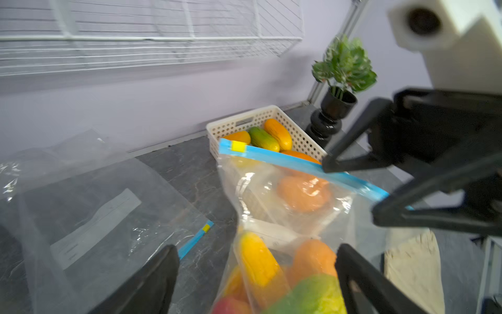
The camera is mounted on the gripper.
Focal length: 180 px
1. How much farther forward along the approach axis is the white perforated basket at 239,122 than the fingertips? Report lengths in cm.
44.1 cm
2. Compute the lateral displacement of the white perforated basket at 239,122 from the center of the fingertips. Report lengths in cm.
4.0 cm to the left
